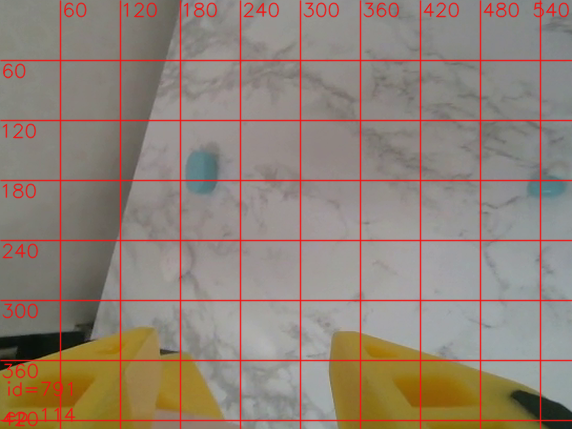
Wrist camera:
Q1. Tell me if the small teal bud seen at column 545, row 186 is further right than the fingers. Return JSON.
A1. {"answer": true}

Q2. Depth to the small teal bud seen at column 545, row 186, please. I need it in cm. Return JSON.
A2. {"answer_cm": 29.3}

